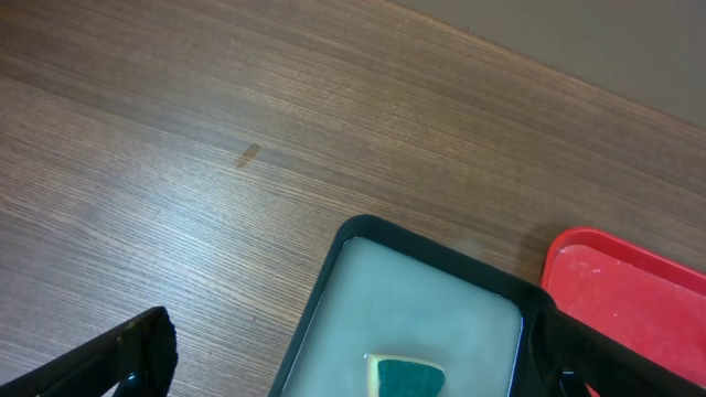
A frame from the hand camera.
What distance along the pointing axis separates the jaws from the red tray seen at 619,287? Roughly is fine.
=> 0.19 metres
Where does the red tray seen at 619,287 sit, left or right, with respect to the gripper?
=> right
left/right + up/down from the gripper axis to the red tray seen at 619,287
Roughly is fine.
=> 0.25 metres right / 0.15 metres down
